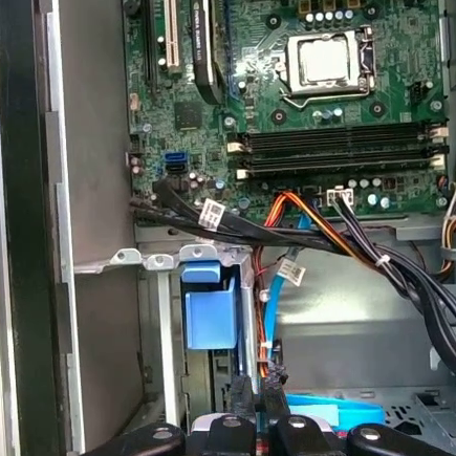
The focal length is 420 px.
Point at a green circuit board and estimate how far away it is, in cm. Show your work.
Location: (172, 118)
Edge pixels: (129, 98), (444, 98)
Size in pixels = 444 − 129 = 315 px
True size ≈ 24.4 cm
Depth = focal length × true size ÷ size in pixels = 420 × 24.4 ÷ 315 = 32.5 cm
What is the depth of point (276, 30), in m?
0.323
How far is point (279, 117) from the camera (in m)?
0.322
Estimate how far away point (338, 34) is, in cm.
31.4
